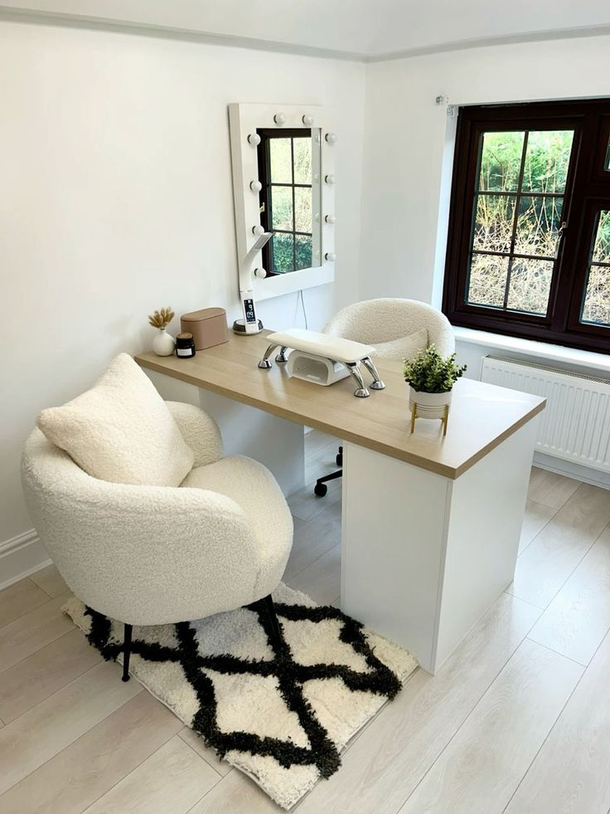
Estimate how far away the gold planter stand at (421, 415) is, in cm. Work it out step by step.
Endpoints: (410, 420), (447, 420)
Actual span ≈ 11.1 cm
Span in the image = 447 - 410 = 37 px
Focal length ≈ 600 px
Depth = focal length × actual span / span in the image = 600 × 11.1 / 37 = 180.0 cm
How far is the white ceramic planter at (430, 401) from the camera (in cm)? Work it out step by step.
Endpoints: (409, 403), (451, 403)
Actual span ≈ 12.5 cm
Span in the image = 451 - 409 = 42 px
Depth = focal length × actual span / span in the image = 600 × 12.5 / 42 = 178.6 cm
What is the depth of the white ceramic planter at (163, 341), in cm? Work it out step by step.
Endpoints: (164, 329), (164, 357)
Actual span ≈ 11.4 cm
Span in the image = 357 - 329 = 28 px
Depth = focal length × actual span / span in the image = 600 × 11.4 / 28 = 244.3 cm
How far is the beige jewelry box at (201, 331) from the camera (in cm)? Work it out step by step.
Endpoints: (180, 329), (228, 329)
Actual span ≈ 20.6 cm
Span in the image = 228 - 180 = 48 px
Depth = focal length × actual span / span in the image = 600 × 20.6 / 48 = 257.5 cm
